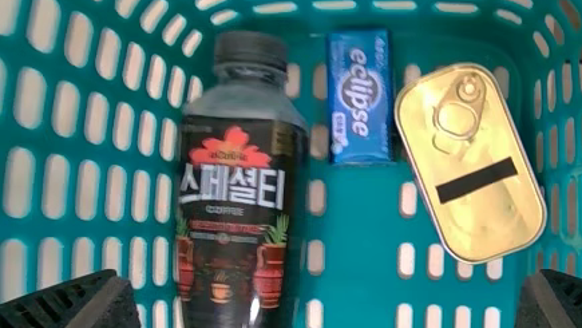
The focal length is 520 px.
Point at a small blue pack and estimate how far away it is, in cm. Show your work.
Pixel: (359, 54)
Edges: (360, 31), (360, 164)
Apparent size = 164 − 31 = 133 px
Actual size ≈ 7.6 cm
Depth = focal length × actual size ÷ apparent size = 520 × 7.6 ÷ 133 = 29.7 cm
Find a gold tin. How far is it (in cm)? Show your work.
Pixel: (485, 200)
Edges: (434, 73), (505, 253)
Apparent size = √((505 − 434)² + (253 − 73)²) = 193 px
Actual size ≈ 10.0 cm
Depth = focal length × actual size ÷ apparent size = 520 × 10.0 ÷ 193 = 26.9 cm
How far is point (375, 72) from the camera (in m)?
0.295
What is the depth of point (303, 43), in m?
0.318
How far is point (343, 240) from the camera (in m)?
0.322
